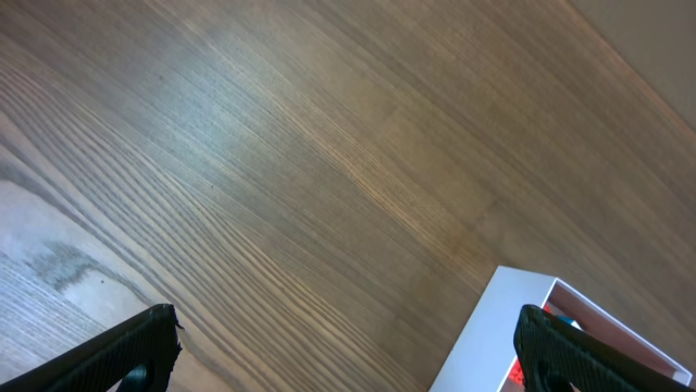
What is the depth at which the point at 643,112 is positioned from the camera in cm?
48.2

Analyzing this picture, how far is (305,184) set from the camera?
1.263 ft

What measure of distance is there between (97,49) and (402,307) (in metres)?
0.420

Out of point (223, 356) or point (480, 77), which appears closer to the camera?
point (223, 356)

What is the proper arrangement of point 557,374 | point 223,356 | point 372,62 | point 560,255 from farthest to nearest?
point 560,255 > point 372,62 > point 223,356 > point 557,374

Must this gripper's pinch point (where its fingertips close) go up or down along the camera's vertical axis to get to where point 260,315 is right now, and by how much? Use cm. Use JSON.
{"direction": "down", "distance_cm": 8.9}

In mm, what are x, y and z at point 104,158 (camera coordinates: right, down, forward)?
(-242, -38, 348)

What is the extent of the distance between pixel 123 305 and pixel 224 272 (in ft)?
0.326

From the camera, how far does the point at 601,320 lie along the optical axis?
36.3cm

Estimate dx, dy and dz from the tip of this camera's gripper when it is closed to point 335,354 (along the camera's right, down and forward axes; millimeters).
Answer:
(-13, 136, 284)

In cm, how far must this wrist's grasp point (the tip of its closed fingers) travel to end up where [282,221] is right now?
29.1

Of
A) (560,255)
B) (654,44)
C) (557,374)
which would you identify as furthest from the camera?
(654,44)

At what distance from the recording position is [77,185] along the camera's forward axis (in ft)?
1.123

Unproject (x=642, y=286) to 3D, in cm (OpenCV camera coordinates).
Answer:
(38.9, 11.9, 46.2)

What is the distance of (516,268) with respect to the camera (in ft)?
1.404

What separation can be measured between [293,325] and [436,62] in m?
0.345

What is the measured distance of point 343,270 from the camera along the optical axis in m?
0.387

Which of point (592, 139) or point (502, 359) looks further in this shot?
point (592, 139)

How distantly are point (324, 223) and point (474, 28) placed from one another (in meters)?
0.308

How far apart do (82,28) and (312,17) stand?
23.6 cm

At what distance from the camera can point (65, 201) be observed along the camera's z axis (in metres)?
0.339

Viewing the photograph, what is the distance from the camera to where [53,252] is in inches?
13.18

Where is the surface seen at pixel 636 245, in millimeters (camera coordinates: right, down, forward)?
(384, 64, 465)

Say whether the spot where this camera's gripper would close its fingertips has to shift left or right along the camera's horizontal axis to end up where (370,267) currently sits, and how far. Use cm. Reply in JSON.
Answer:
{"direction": "right", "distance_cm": 2.5}

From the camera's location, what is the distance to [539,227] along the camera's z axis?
0.438m

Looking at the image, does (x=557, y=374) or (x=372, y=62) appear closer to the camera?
(x=557, y=374)

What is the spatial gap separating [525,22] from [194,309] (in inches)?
20.71
